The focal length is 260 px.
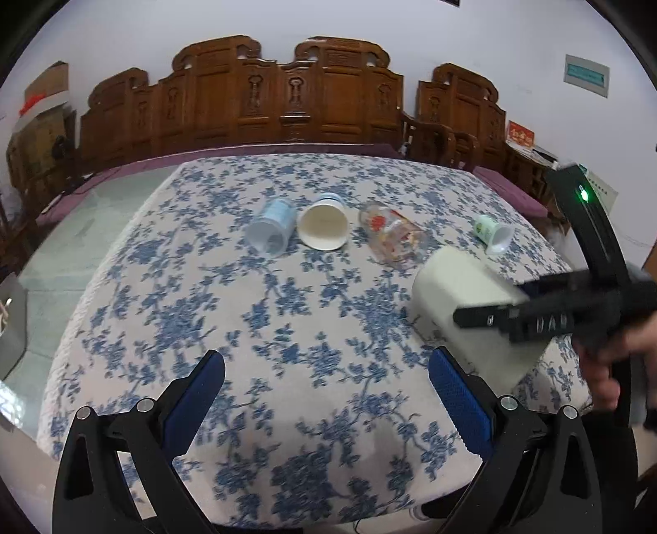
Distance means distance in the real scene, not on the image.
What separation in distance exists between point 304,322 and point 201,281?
0.14 m

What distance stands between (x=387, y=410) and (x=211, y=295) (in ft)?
0.76

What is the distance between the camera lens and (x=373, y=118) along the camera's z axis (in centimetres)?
123.6

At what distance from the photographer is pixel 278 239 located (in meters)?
0.33

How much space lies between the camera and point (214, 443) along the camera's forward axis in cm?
15.9

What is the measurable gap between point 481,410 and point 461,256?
0.18 m

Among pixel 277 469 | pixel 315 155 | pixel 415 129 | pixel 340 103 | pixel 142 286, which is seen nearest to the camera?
pixel 277 469

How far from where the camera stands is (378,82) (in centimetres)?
113.4

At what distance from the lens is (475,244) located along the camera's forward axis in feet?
1.38

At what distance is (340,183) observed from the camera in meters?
0.55

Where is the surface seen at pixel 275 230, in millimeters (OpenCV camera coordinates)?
(-67, -47, 320)

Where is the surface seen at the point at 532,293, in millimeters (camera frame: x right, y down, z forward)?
(195, 23, 185)

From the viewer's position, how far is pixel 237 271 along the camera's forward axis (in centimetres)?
31.7

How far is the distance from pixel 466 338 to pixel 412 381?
0.239ft

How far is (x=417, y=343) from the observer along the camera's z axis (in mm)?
255

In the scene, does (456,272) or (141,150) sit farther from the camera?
(141,150)

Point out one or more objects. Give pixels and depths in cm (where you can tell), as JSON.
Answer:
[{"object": "glass cup", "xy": [392, 238]}, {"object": "flowered tablecloth", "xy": [286, 329], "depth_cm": 25.7}]

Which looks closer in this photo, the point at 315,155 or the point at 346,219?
the point at 346,219
